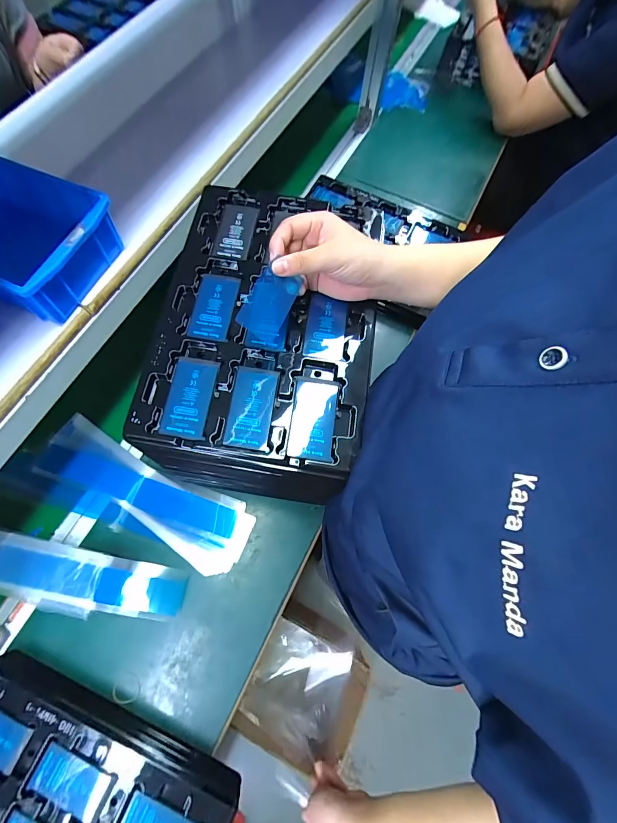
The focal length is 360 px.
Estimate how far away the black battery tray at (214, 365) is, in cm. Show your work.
Opposite edges: (318, 201), (223, 490)
Physical span ≈ 33.2 cm
Span in pixels = √((318 − 223)² + (490 − 201)²) = 304 px
Distance from the camera = focal length × physical span ÷ span in pixels = 360 × 33.2 ÷ 304 = 39.3 cm
